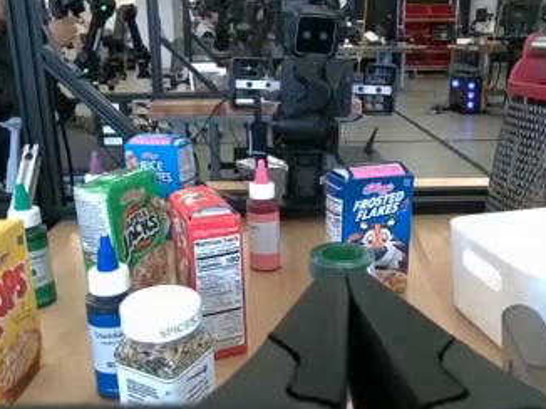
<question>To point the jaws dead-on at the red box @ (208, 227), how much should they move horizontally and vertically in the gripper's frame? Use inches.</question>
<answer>In the gripper's frame, pointing the fingers straight at the red box @ (208, 227) calls for a shift of 3.0 inches to the left and 4.1 inches down.</answer>
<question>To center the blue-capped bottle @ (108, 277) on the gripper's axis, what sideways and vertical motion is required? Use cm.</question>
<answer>The alignment correction needed for the blue-capped bottle @ (108, 277) in the end effector's frame is 14.0 centimetres to the left and 12.3 centimetres down.</answer>
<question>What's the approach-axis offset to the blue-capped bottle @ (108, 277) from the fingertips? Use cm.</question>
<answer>The remaining forward travel before the fingers are even with the blue-capped bottle @ (108, 277) is 23.2 centimetres.</answer>
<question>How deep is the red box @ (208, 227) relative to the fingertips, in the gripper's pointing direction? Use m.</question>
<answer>The approach depth from the fingertips to the red box @ (208, 227) is about 0.274 metres.</answer>
